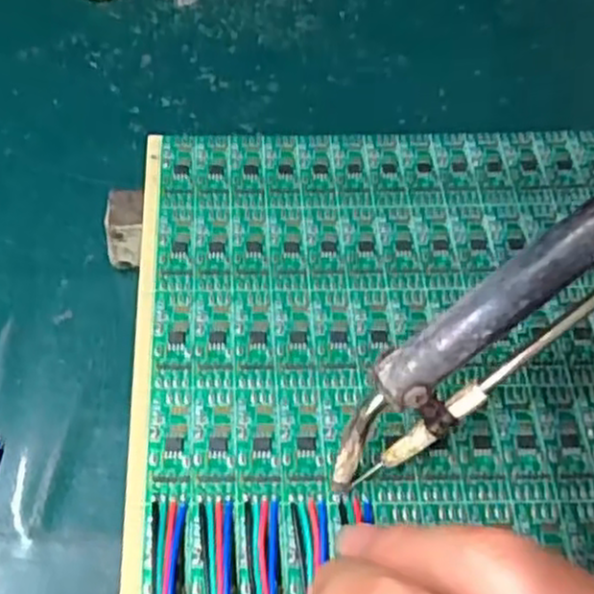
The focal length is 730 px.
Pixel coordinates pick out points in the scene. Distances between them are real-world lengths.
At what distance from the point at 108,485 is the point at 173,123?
162 mm

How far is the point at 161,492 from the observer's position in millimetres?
192

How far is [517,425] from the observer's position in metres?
0.212

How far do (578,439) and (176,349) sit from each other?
0.114 m

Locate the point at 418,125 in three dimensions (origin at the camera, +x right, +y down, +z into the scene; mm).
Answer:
(53, -76, 328)

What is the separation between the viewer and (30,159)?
0.301 m

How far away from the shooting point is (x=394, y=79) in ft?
1.132

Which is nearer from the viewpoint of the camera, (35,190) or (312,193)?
(312,193)

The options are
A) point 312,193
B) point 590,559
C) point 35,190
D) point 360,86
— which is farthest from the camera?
point 360,86

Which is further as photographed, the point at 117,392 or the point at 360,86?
the point at 360,86

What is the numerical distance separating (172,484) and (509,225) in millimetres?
136

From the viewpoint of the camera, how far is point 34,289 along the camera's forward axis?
0.268 m

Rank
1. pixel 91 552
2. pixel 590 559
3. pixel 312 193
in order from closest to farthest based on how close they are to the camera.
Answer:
1. pixel 590 559
2. pixel 91 552
3. pixel 312 193

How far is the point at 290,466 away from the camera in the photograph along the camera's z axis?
199 mm

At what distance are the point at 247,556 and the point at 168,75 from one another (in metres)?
0.229

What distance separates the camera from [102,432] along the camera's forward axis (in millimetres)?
241

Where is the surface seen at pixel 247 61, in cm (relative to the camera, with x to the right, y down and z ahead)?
(-2.4, -11.3, 34.7)

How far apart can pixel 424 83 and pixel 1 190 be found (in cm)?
19.8

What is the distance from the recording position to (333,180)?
252 mm

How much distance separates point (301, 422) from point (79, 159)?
0.540 feet

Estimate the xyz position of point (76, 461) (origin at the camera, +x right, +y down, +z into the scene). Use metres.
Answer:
(-0.072, 0.053, 0.234)

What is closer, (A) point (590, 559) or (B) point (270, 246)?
(A) point (590, 559)

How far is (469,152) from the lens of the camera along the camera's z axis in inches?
10.35
